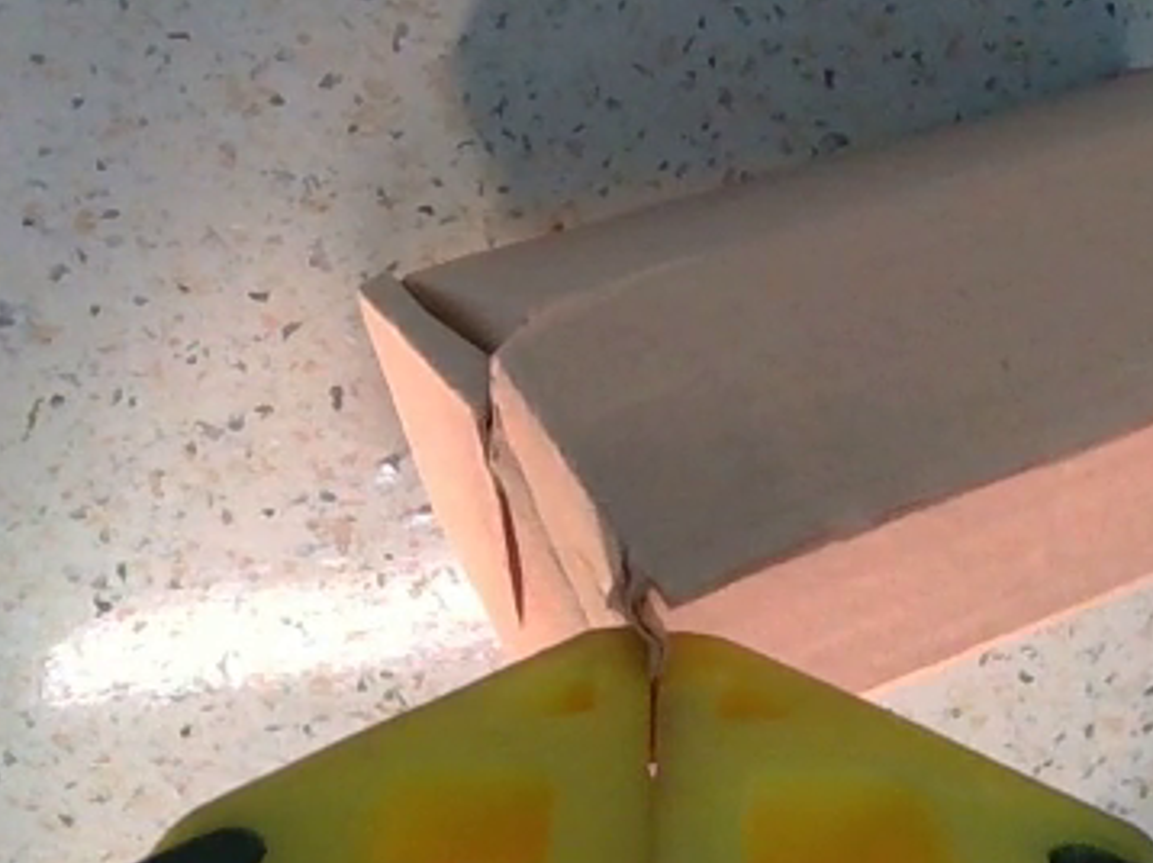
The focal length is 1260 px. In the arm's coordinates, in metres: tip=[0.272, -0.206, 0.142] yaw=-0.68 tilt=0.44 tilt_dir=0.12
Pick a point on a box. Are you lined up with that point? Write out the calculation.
Box: pixel (855, 417)
Going straight down, the gripper lands at: (423, 327)
Error right in the picture ≈ 0.021 m
Error up in the picture ≈ 0.017 m (measured in the arm's xy plane; from this camera angle, the point appears below the landing spot)
Picture right, in the arm's axes = (cos(yaw), sin(yaw)) = (cos(-0.68), sin(-0.68)) = (0.778, -0.629)
Picture up, in the arm's axes = (-sin(yaw), cos(yaw)) = (0.629, 0.778)
Move = error right × picture right + error up × picture up = 0.021 × (0.778, -0.629) + 0.017 × (0.629, 0.778) = (0.027, 0.000) m
Goal = tip + move = (0.272, -0.206) + (0.027, 0.000) = (0.299, -0.206) m
Length of the move = √(0.027² + 0.000²) = 0.027 m
Lined up (within 0.02 m)? 0.027 ≥ 0.02, so no
